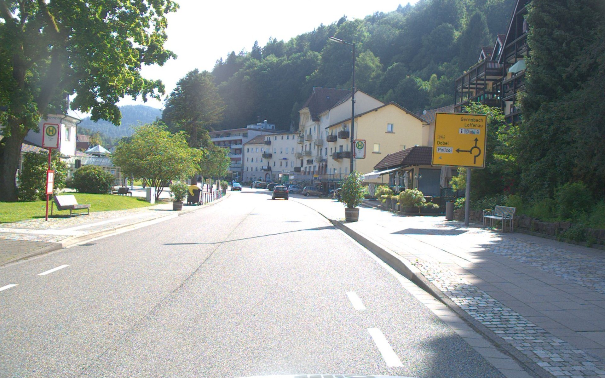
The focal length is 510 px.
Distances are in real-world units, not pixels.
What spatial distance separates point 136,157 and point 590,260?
1488 inches

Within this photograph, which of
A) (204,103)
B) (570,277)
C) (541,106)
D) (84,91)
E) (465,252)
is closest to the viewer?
(570,277)

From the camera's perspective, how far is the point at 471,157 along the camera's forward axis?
19.8 meters

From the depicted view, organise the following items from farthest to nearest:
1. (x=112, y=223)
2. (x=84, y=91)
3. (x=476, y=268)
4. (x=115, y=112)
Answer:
(x=115, y=112) > (x=84, y=91) > (x=112, y=223) > (x=476, y=268)

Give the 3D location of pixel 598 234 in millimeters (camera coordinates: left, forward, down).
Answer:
(-7399, 12943, 1178)

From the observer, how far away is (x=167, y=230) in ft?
58.2

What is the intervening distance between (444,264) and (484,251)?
232 cm

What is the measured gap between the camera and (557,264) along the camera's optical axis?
9.53 metres

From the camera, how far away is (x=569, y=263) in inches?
381

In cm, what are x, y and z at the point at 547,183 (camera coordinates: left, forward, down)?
(-858, 1819, -10)

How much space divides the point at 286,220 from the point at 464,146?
826cm

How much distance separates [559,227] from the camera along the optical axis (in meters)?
14.7

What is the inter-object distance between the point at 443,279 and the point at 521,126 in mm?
14305

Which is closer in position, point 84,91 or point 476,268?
point 476,268

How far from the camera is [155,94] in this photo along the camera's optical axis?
3568 cm

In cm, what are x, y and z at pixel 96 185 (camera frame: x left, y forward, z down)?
(1471, 3545, -6)

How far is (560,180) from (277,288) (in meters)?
13.7

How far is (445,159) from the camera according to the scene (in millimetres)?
19879

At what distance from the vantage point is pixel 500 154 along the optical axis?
21636 mm

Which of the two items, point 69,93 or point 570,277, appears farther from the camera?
point 69,93

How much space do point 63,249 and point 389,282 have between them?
7975mm

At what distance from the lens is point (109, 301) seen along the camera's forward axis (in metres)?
6.69
